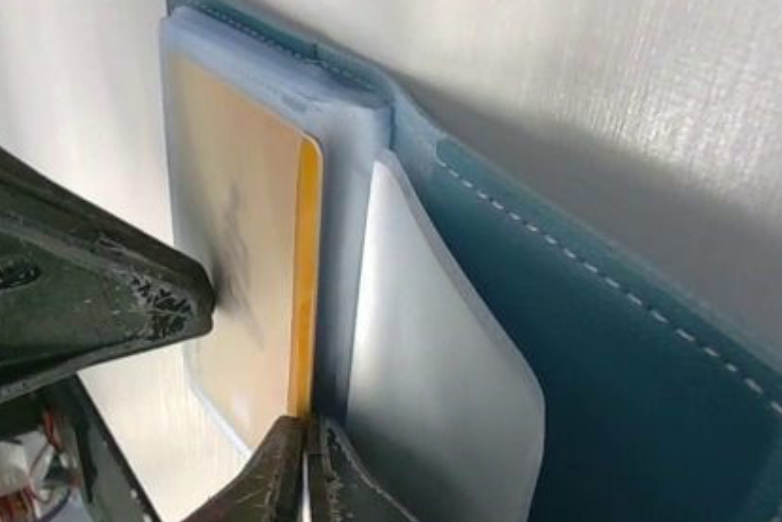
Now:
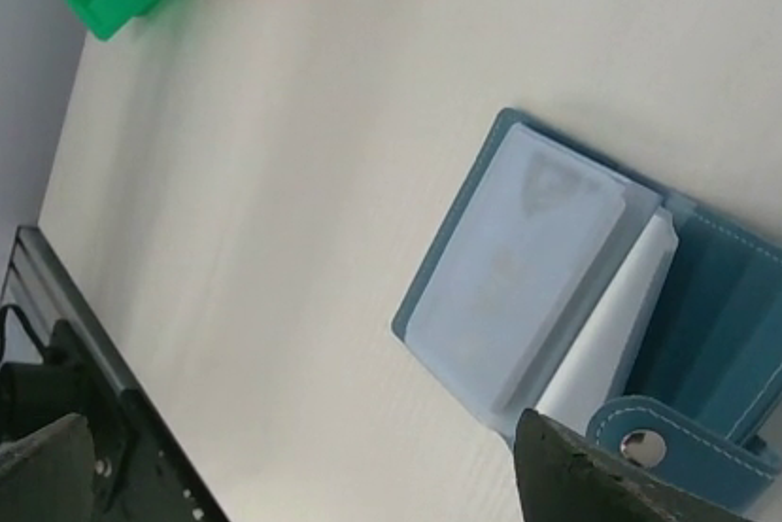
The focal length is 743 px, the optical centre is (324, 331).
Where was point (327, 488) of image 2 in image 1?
out of view
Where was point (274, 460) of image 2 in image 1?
[175, 475]
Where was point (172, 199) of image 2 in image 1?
[16, 136]
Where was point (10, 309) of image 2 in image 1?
out of view
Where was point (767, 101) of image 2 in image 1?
out of view
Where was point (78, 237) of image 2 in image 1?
out of view
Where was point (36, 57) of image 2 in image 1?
out of view
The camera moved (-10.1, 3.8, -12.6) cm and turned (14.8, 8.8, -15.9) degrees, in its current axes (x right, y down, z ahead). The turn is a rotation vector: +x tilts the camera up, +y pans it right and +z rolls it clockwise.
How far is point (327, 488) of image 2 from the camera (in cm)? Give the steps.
Same point in image 1: out of view, so can't triangulate
Depth: about 35.4 cm
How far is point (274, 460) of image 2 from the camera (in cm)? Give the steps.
Same point in image 1: (175, 475)
Lens distortion: small
Without the rotation = (175, 475) rotated by (-14.8, -8.8, 15.9) degrees = (-34, 628)
Parallax in x = -34 - 274 = -308 px
Pixels from centre = -34 - 324 = -358 px
Depth = (focal length * move right - pixels from centre * move ahead) / parallax = (743 * (-10.1) - (-358) * (-12.6)) / (-308) = (-7504.3 - 4510.8) / (-308) = -12015.1 / (-308) = 39.0 cm
